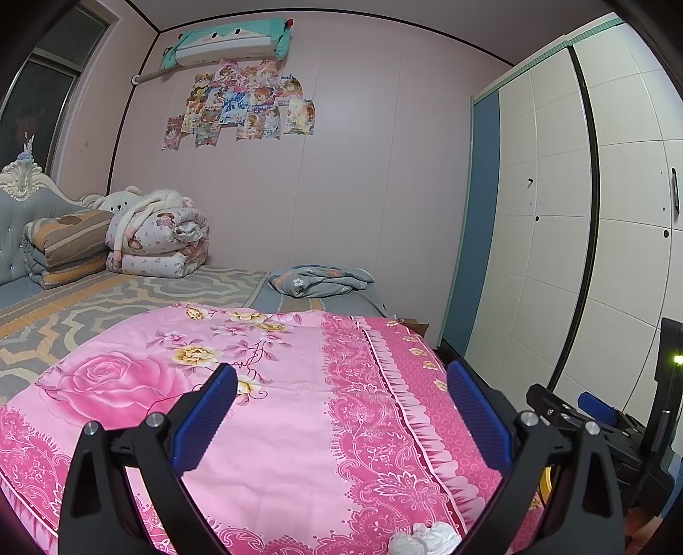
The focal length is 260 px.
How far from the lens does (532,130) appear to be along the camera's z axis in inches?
36.73

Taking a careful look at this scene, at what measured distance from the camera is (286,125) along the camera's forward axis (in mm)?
1541

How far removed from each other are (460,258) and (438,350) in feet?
2.447

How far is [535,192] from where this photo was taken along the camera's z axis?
0.990 m

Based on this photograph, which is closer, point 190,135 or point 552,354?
point 552,354

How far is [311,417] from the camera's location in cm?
39.7

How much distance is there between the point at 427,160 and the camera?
1644 mm

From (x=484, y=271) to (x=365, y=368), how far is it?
124.8cm

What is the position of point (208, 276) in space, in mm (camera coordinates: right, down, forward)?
(-793, -84, 1427)

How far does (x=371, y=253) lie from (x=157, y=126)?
2067mm

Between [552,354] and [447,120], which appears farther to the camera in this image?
[447,120]

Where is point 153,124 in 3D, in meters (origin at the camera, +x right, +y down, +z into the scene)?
(-1.556, -1.376, 1.418)

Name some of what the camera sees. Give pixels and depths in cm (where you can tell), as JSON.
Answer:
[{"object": "grey pillow", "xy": [320, 280], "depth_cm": 132.1}, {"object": "white wardrobe", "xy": [576, 213]}, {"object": "pink floral bedspread", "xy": [278, 384], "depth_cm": 47.8}]

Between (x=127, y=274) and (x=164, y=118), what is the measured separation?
4.386 ft

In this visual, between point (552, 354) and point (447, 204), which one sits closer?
point (552, 354)

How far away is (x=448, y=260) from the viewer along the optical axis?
1821 millimetres

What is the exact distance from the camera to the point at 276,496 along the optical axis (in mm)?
234

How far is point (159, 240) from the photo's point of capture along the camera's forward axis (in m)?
1.132
